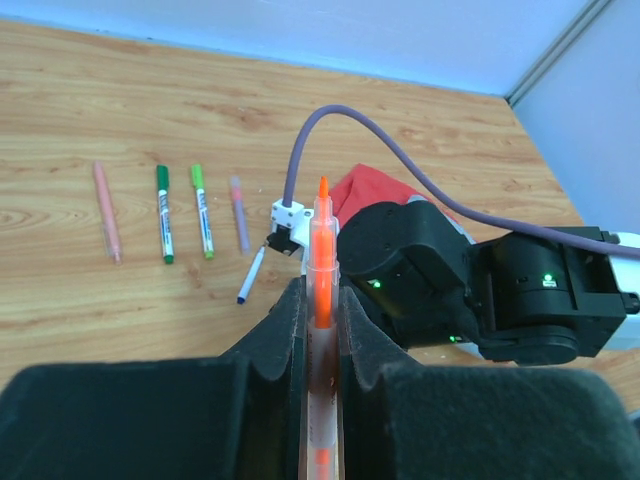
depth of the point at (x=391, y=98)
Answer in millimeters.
About 789 millimeters.
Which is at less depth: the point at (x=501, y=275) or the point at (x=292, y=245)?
The point at (x=501, y=275).
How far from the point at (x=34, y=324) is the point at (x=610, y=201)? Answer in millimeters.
About 991 millimeters.
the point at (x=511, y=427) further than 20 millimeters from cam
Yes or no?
Yes.
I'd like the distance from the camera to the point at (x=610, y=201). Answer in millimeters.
About 806 millimeters.
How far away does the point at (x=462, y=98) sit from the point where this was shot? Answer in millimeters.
About 894 millimeters.
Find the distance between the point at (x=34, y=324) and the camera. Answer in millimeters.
About 370 millimeters.
